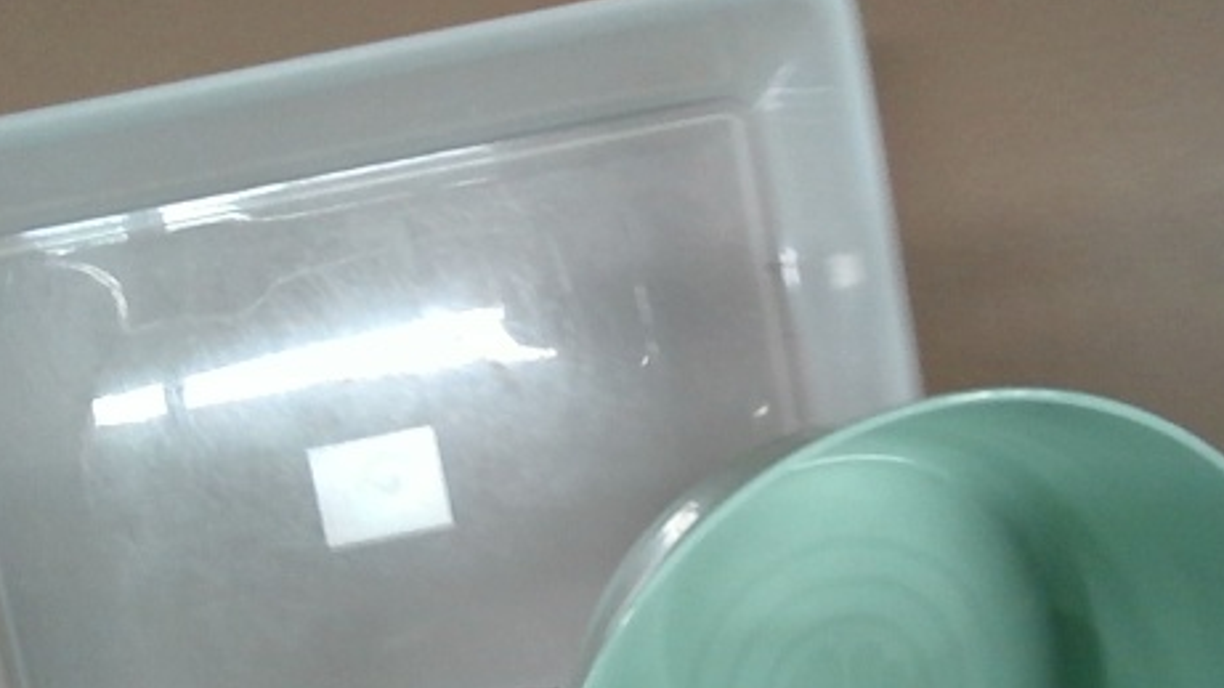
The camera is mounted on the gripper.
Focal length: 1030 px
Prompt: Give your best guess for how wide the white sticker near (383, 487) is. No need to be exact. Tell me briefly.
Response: Around 45 millimetres, I'd say.

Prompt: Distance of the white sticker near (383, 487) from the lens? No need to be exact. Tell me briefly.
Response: The depth is 361 millimetres.

